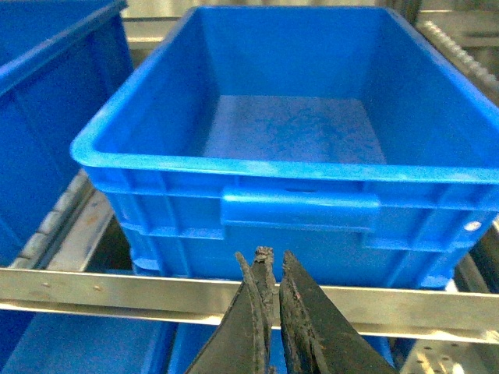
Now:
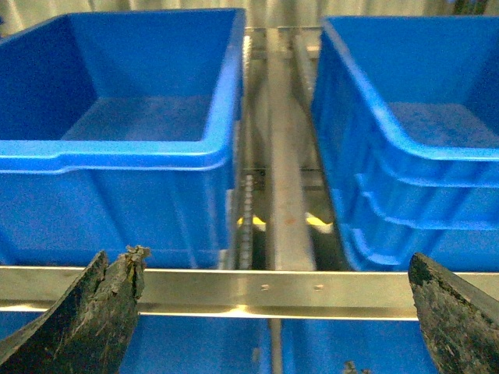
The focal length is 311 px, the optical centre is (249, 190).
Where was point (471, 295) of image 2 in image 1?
on the gripper
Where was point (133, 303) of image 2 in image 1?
on the gripper
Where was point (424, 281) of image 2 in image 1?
on the gripper
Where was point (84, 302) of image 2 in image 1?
on the gripper
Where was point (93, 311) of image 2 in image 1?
on the gripper
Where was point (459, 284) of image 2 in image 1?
on the gripper
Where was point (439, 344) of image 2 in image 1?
on the gripper
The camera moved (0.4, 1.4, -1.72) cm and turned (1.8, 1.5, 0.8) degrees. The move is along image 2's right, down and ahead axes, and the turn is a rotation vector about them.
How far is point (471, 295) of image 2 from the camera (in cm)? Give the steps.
Match in image 1: it moves with the camera, so can't triangulate
Estimated depth ≈ 7.5 cm
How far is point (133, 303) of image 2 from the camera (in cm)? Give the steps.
Match in image 1: it moves with the camera, so can't triangulate
Estimated depth ≈ 9.2 cm
